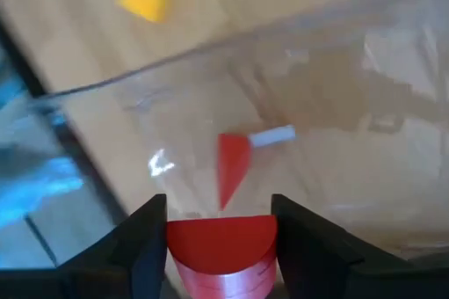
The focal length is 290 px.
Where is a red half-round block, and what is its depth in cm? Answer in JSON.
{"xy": [220, 247], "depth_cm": 9.2}
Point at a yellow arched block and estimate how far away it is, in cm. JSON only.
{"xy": [150, 13], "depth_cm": 21.0}
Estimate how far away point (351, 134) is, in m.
0.179
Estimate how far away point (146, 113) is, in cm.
24.6
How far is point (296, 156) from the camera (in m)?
0.198
